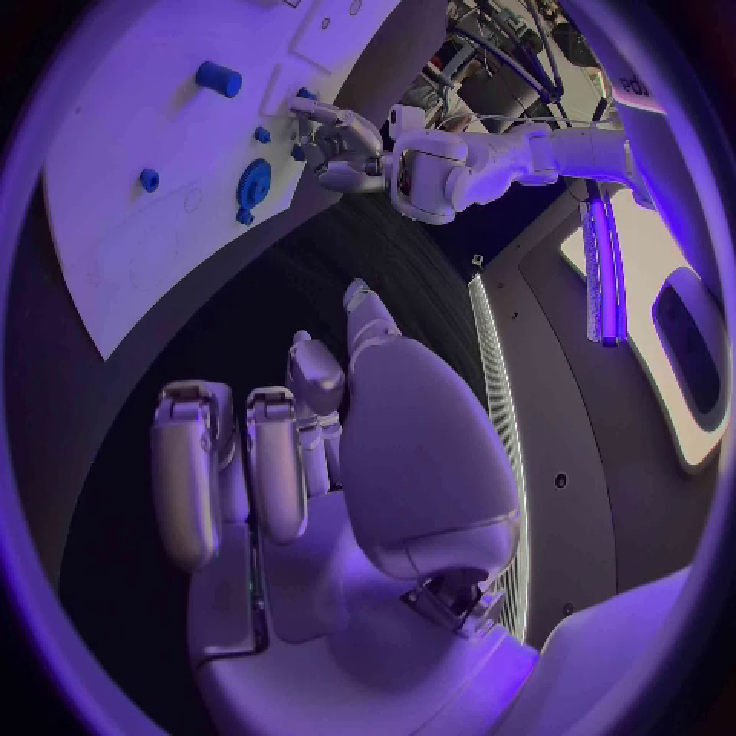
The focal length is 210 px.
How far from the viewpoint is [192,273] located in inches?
9.11

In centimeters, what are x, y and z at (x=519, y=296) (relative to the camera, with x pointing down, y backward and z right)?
(-59.4, -173.4, 163.0)

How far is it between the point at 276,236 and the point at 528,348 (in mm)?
1914

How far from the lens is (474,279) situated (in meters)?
2.563

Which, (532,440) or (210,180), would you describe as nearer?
(210,180)

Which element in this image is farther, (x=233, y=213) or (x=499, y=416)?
(x=499, y=416)

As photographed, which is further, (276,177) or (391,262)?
(391,262)

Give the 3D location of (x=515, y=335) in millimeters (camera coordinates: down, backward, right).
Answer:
(-247, -1605, 1435)

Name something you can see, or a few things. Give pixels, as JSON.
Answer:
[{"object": "board", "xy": [138, 230]}]

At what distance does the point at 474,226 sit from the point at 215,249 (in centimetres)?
294.1

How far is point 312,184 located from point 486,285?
2572mm

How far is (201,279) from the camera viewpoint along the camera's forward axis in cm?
26.2

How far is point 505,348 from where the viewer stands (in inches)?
65.47

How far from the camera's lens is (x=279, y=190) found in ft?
0.997

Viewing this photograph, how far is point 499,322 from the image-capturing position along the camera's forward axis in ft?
6.101

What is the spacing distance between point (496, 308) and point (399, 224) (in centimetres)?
128.4

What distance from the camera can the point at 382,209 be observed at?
1.700 m

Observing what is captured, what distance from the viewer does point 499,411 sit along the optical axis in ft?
4.680
